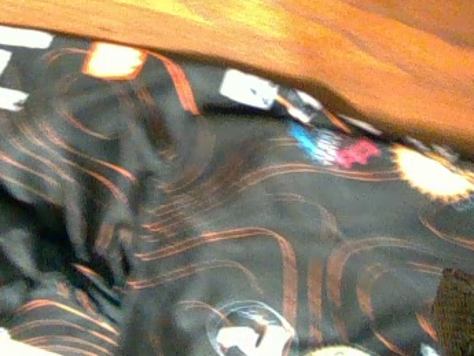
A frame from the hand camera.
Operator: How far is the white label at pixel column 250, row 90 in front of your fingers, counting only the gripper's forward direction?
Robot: Approx. 14.8 centimetres.
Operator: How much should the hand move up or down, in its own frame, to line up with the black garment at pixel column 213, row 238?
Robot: 6.9 centimetres down.
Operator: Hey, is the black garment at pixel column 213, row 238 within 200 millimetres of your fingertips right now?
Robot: Yes
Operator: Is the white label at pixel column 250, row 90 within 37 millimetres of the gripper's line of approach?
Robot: Yes
